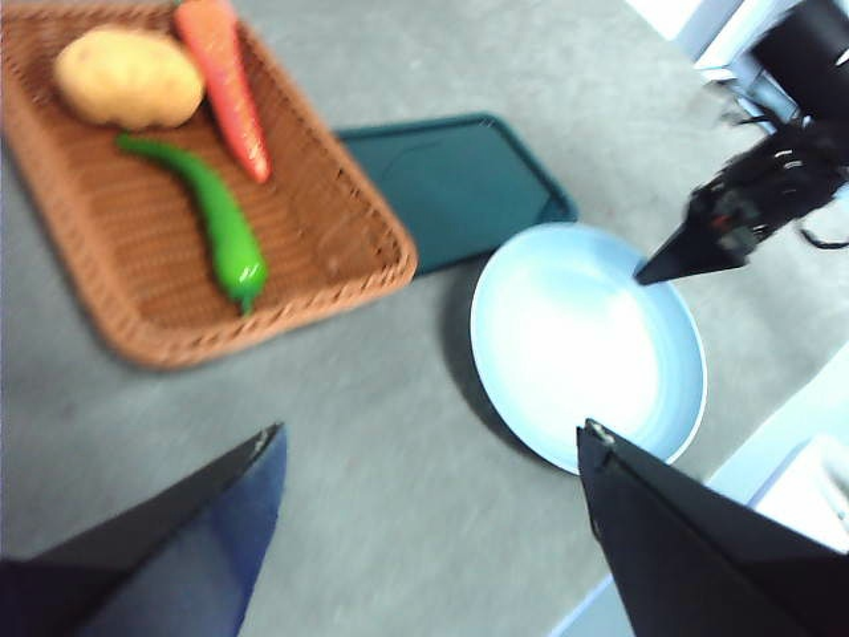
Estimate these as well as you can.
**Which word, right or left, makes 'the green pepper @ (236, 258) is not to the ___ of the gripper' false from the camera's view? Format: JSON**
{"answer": "left"}

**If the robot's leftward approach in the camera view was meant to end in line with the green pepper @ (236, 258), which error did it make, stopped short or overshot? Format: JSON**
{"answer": "stopped short"}

